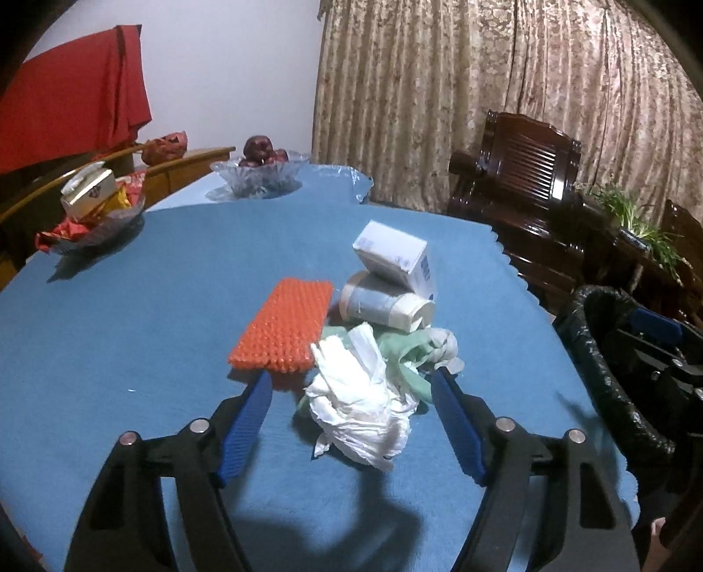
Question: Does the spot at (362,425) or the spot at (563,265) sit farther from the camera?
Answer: spot at (563,265)

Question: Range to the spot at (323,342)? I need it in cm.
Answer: 16.5

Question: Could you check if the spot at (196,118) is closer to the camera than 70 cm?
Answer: Nope

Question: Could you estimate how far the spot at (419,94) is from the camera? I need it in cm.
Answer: 161.4

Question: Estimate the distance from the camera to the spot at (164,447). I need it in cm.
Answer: 6.0

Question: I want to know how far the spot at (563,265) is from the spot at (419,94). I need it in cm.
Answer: 164.7

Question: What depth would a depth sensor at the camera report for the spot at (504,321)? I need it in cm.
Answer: 28.3

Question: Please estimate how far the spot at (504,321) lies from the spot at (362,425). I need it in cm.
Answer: 23.2

